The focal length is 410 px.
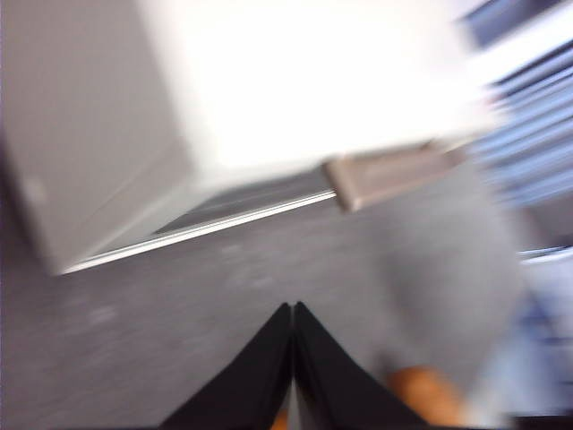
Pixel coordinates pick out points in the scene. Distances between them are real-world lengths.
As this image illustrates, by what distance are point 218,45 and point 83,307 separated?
218 millimetres

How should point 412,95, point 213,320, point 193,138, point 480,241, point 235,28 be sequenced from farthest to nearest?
point 480,241 > point 213,320 > point 412,95 > point 235,28 > point 193,138

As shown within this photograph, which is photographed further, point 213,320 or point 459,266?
point 459,266

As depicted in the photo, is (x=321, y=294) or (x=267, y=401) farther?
(x=321, y=294)

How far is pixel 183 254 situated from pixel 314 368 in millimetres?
278

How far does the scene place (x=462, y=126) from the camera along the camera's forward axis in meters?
0.286

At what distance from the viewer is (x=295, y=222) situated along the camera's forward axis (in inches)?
17.66

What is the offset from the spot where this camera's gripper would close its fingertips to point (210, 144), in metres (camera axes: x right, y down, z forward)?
(-0.027, -0.052, 0.004)

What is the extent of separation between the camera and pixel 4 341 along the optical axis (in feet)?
0.796

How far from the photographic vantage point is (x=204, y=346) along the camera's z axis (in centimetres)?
32.7

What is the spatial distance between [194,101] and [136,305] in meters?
0.221

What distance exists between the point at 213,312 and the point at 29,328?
5.20 inches

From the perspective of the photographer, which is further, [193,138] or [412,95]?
[412,95]

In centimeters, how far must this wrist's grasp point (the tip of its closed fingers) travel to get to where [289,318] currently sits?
1.5

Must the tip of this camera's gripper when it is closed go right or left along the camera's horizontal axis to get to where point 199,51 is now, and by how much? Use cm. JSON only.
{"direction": "left", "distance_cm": 3.2}

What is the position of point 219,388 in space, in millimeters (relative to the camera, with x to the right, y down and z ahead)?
(-14, 33, 78)

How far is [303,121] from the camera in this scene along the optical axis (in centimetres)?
16.2

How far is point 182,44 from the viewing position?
128 millimetres

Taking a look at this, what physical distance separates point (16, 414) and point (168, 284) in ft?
0.408

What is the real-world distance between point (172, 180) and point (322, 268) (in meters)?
0.329

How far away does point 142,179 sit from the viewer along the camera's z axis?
5.56 inches

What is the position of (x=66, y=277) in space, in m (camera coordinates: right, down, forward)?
(-0.153, 0.042, 0.277)

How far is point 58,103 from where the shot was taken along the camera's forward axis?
16.6 cm

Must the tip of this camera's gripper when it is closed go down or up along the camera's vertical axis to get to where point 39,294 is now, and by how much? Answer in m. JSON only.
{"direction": "down", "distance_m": 0.021}

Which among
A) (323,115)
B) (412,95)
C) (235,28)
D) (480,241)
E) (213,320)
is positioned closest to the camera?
(235,28)

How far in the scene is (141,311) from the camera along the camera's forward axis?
30.3 cm

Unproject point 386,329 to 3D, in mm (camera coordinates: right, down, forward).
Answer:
(111, 136, 488)
